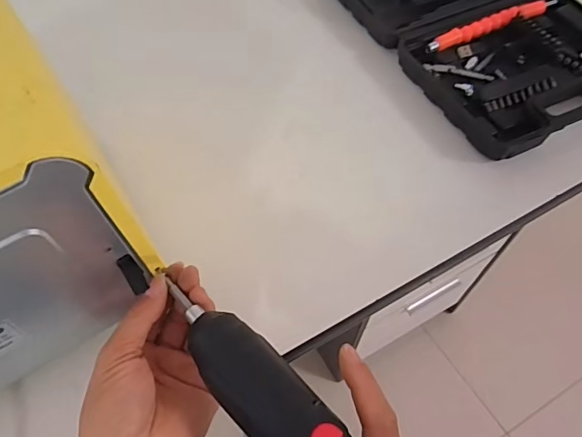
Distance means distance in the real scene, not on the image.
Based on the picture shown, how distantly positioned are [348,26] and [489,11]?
0.152 m

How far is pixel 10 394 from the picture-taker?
0.324 m

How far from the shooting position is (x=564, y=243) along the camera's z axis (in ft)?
5.480

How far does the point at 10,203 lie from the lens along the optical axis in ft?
0.996

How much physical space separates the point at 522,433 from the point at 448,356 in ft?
0.731

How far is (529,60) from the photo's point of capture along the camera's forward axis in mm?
508

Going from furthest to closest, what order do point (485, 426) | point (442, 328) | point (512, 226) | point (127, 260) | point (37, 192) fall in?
point (442, 328)
point (485, 426)
point (512, 226)
point (37, 192)
point (127, 260)

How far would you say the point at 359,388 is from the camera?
0.815 ft

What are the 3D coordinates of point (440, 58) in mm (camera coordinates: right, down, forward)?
(155, -166, 510)

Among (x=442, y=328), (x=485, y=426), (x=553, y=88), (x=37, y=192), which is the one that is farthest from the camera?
(x=442, y=328)

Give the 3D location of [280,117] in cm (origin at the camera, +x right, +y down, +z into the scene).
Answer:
(-1.2, -10.0, 47.5)

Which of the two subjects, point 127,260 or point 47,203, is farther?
point 47,203

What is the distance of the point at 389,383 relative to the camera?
43.37 inches

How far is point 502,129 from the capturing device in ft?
1.519

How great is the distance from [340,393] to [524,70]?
0.814 meters

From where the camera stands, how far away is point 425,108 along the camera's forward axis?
1.579ft

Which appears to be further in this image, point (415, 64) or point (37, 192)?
point (415, 64)

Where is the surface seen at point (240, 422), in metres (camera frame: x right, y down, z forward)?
(-0.027, 0.109, 0.246)

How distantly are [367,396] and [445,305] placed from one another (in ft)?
3.284

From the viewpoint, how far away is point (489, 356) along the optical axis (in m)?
1.162

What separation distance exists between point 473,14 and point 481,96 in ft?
0.382

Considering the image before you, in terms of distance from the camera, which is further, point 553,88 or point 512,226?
point 553,88

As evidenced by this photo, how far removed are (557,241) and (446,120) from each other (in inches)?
57.25
